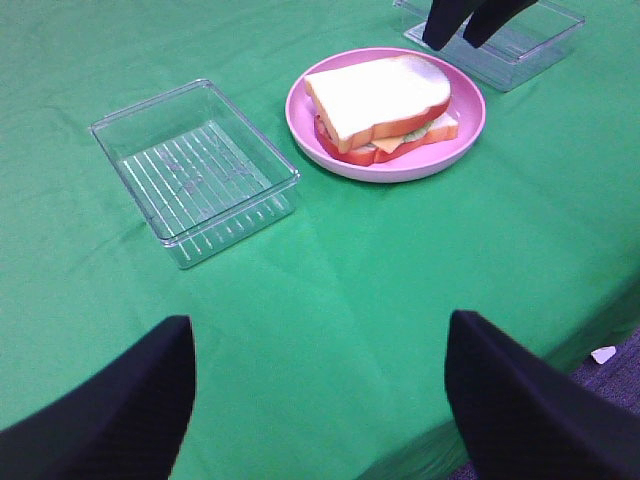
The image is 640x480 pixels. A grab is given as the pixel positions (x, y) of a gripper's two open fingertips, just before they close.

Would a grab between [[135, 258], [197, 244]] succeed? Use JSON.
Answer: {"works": false, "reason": "finger_hits_object"}

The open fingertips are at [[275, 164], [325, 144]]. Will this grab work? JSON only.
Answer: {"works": false, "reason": "finger_hits_object"}

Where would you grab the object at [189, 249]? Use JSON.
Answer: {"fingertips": [[227, 156], [275, 136]]}

